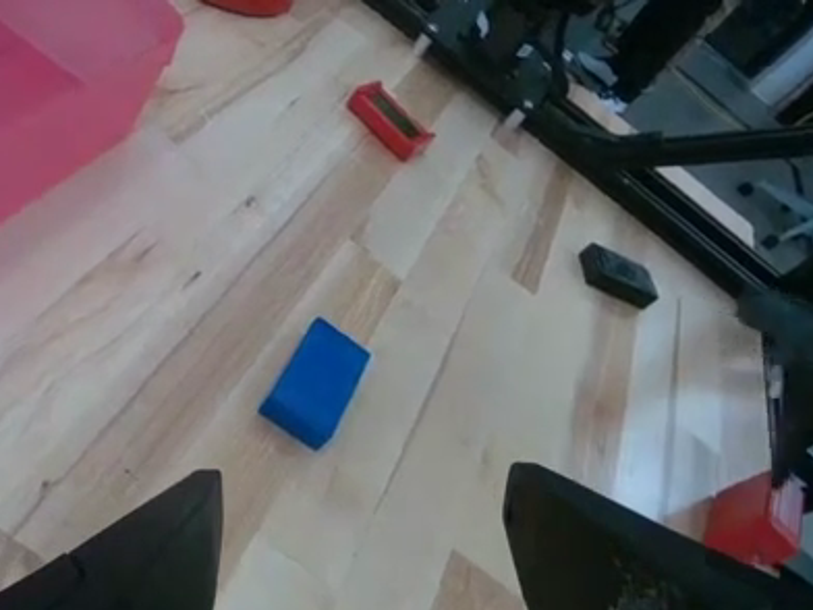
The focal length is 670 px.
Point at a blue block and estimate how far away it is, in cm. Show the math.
Position in the image: (303, 405)
Endpoints: (288, 365), (348, 402)
Apparent size = √((348 − 288)² + (402 − 365)²) = 70 px
Physical size ≈ 3.5 cm
Distance = focal length × physical size / apparent size = 670 × 3.5 / 70 = 33.5 cm
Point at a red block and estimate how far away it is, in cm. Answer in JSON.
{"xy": [755, 515], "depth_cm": 40.1}
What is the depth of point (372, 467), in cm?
34.0
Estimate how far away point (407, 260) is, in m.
0.441
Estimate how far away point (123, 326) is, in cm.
31.4
